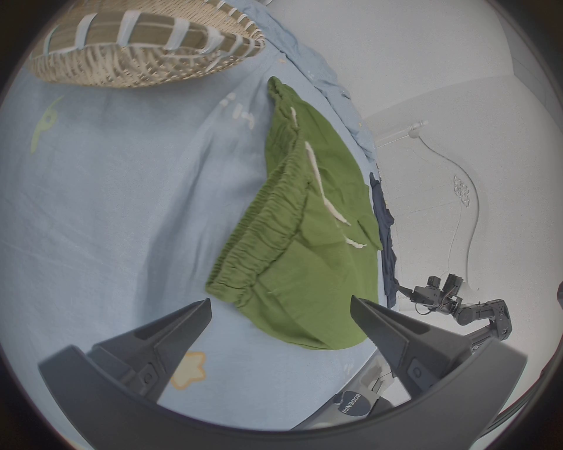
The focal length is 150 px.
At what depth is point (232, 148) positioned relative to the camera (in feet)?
0.455

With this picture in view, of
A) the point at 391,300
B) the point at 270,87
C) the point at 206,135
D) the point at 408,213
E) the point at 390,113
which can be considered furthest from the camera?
the point at 390,113

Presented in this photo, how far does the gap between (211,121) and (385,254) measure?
0.681 m

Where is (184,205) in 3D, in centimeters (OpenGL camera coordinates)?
(-7.1, 1.4, -9.9)

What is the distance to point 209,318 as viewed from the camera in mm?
86

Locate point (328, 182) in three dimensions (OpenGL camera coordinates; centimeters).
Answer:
(7.8, 7.1, -24.2)

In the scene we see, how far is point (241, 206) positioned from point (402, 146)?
4.750 feet

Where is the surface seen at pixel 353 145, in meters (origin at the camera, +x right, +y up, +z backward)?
(0.325, 0.361, -0.606)

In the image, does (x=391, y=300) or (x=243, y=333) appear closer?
(x=243, y=333)

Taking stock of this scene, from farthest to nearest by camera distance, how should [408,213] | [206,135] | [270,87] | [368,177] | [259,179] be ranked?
[408,213], [368,177], [270,87], [259,179], [206,135]

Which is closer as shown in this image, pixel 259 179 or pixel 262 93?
pixel 259 179

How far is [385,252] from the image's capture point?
0.565 metres

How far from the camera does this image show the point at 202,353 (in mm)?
82

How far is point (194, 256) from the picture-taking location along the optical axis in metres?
0.099

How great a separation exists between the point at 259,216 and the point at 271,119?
0.175 m

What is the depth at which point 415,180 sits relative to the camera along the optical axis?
83.3 cm

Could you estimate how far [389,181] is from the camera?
0.989 meters

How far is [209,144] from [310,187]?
0.324ft

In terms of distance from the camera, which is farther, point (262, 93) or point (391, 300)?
point (391, 300)

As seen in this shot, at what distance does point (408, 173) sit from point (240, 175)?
1.260 m

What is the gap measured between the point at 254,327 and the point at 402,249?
1.045 meters

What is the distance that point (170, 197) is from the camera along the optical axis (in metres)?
0.093

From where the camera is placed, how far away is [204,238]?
107 mm
